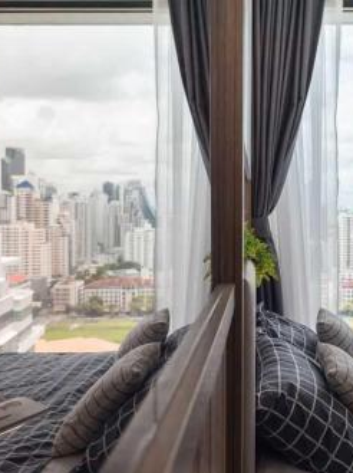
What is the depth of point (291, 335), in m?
1.89
